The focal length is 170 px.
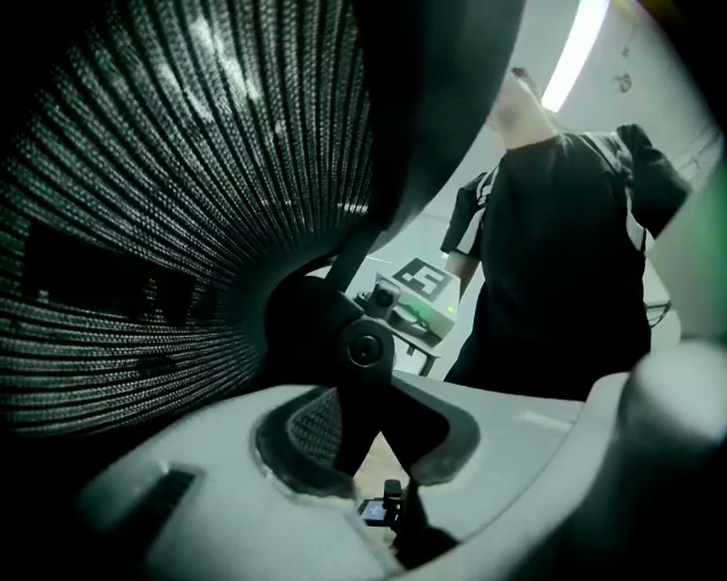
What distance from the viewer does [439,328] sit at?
6.21 inches

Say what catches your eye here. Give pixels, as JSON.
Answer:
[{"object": "mesh", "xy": [170, 227]}]

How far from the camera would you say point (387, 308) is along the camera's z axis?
165 millimetres

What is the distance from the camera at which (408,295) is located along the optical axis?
16.6 cm
